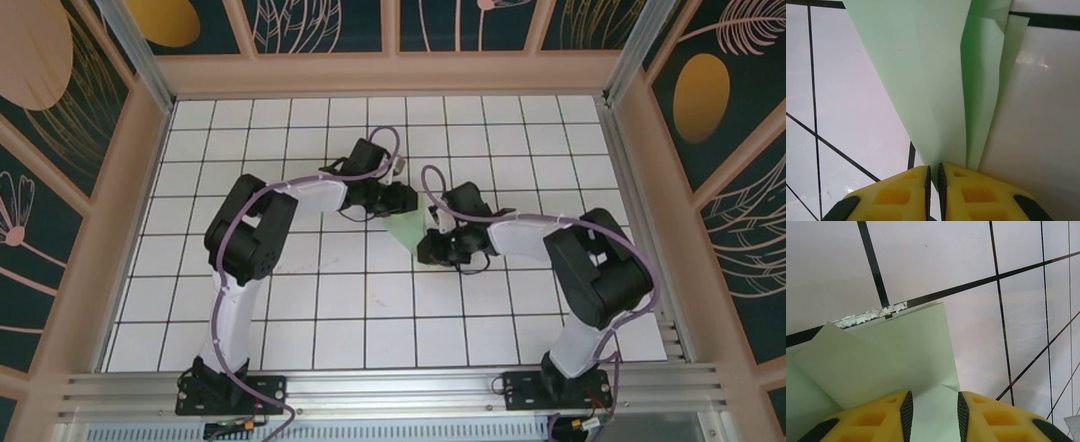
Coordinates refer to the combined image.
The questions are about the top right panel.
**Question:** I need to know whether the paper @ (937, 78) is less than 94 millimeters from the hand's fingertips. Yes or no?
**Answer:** yes

